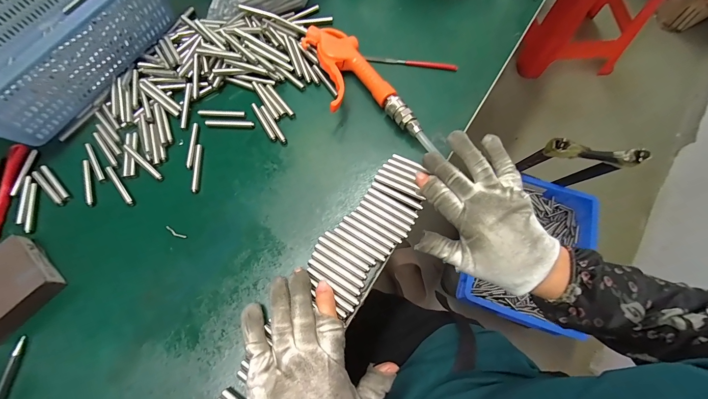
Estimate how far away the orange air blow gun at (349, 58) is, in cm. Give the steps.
Edge pixels: (334, 28), (428, 152)
Actual size ≈ 18.3 cm
Size in the image = √((428 - 334)² + (152 - 28)²) = 156 px
Focal length ≈ 300 px
Depth = focal length · actual size / size in the image = 300 · 18.3 / 156 = 35.2 cm
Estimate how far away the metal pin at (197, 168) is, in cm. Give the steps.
Edge pixels: (199, 144), (195, 193)
Actual size ≈ 5.6 cm
Size in the image = √((199 - 195)² + (193 - 144)²) = 49 px
Depth = focal length · actual size / size in the image = 300 · 5.6 / 49 = 34.3 cm
